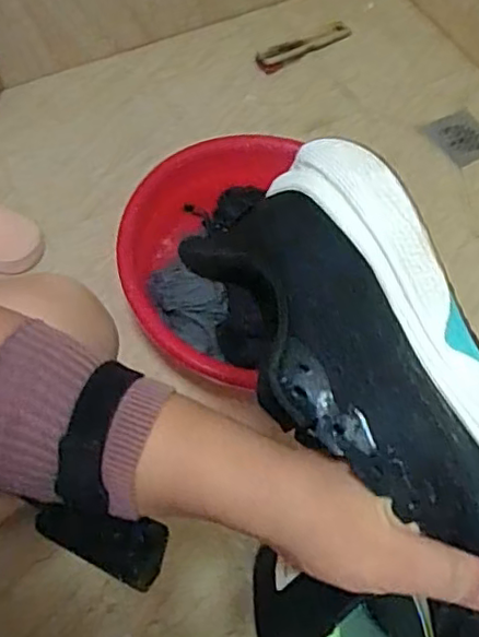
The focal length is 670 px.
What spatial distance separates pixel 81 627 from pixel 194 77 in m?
0.844

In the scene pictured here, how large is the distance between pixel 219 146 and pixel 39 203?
0.288 meters

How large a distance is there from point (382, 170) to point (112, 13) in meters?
0.847

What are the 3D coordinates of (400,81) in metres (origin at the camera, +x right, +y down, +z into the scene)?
(0.285, -0.421, 1.172)

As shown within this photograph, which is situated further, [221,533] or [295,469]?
[221,533]

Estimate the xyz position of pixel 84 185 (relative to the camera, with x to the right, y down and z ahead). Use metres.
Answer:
(-0.236, -0.203, 0.991)

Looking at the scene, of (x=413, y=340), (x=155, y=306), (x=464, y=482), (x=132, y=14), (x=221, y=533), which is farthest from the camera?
(x=132, y=14)

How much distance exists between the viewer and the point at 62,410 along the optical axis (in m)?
0.330

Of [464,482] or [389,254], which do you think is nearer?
[464,482]

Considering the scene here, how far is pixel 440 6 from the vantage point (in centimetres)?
121.5

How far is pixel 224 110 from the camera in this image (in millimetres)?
1111

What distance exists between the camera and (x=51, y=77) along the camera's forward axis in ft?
3.464

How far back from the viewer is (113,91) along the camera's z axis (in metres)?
1.068

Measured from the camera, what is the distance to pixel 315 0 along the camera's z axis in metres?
1.252

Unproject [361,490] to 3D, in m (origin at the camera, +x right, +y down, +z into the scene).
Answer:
(0.054, 0.075, 0.312)

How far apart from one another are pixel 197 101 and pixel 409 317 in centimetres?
86.1

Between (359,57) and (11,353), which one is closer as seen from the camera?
(11,353)

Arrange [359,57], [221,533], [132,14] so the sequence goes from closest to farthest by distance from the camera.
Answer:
[221,533]
[132,14]
[359,57]

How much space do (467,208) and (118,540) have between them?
0.859 m

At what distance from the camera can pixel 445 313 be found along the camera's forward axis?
1.155 feet

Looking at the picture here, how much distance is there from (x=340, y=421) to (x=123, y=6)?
3.085 ft

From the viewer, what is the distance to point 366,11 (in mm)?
1253

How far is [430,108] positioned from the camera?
115.0 cm
